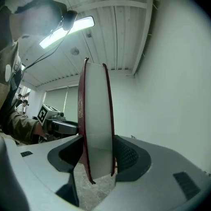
Could you estimate how far the point at [45, 83] is from the camera? Answer in m.
Roughly 2.61 m from the viewpoint.
how far away is the point at [77, 91] from the camera in this shot
Answer in m.
2.45 m.
Less than 1.1 m from the camera: is that where the point at [76, 86] is?
no
